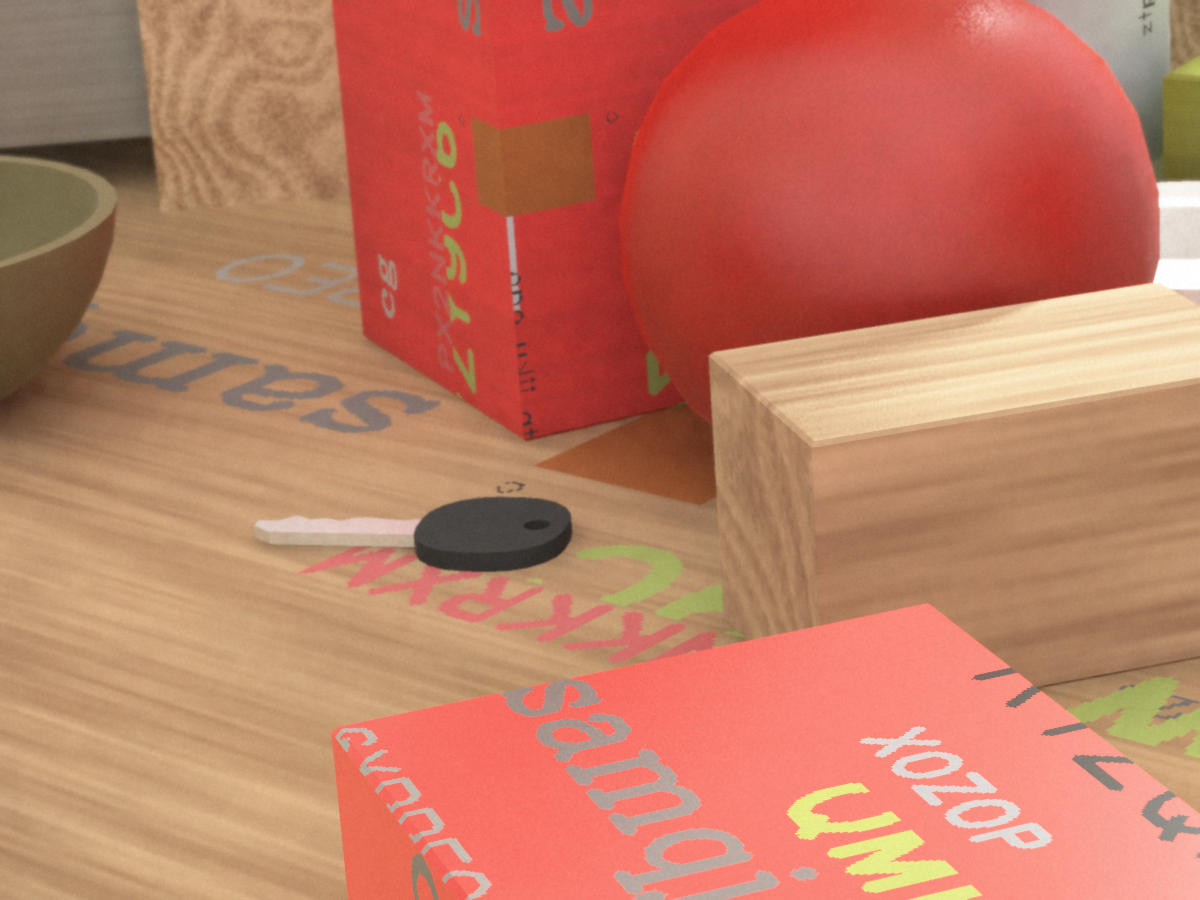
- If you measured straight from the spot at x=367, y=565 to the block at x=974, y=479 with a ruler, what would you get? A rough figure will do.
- Just about 11 centimetres.
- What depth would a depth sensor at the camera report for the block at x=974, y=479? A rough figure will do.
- Close to 43 centimetres.
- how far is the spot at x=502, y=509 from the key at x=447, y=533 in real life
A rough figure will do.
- That's roughly 1 centimetre.
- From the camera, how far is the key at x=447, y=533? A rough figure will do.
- Depth: 50 centimetres.
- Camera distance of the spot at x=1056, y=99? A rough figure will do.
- Its depth is about 48 centimetres.
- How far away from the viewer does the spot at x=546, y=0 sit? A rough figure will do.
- 52 centimetres.
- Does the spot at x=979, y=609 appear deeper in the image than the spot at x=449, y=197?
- no
